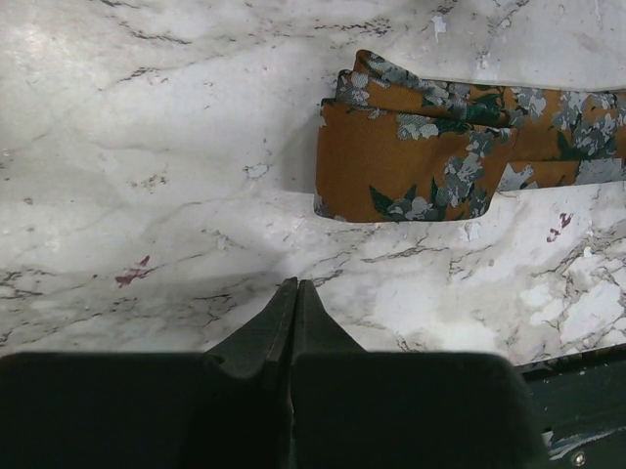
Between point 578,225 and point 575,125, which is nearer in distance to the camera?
point 575,125

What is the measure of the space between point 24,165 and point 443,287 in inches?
7.11

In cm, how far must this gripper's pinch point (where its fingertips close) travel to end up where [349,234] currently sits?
3.5

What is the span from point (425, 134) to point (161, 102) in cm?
8.7

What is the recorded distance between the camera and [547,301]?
0.754ft

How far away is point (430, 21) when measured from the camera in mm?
153

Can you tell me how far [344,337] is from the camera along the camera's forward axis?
3.48 inches

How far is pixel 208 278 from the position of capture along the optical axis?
0.491ft

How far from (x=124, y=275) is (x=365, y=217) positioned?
0.089 m

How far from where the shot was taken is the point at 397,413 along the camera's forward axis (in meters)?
0.030

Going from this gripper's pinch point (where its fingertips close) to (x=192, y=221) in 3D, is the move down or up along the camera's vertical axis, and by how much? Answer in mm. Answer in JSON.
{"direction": "up", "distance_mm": 25}

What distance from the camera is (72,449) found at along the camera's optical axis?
1.12 inches

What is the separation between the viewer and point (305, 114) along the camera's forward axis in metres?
0.146

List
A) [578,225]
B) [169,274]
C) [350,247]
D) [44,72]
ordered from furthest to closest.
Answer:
1. [578,225]
2. [350,247]
3. [169,274]
4. [44,72]

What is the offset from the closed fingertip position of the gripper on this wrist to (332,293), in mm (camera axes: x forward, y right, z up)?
(23, 14, -6)

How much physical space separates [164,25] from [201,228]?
6.8 cm

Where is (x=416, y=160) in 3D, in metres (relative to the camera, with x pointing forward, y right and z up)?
(0.122, 0.032, 0.025)

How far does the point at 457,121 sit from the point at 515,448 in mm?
114

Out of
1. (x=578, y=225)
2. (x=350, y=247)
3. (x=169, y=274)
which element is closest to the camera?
(x=169, y=274)

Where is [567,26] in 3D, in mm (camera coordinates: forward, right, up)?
(178, 118, 100)

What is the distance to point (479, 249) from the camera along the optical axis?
7.78 inches

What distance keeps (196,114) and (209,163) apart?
0.017m

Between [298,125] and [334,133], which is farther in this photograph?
[298,125]

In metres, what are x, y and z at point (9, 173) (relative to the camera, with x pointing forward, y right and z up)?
(0.117, -0.095, 0.020)

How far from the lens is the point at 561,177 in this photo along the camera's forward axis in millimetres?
196

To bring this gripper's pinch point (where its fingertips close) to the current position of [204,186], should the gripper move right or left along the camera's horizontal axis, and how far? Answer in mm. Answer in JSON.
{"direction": "left", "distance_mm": 34}
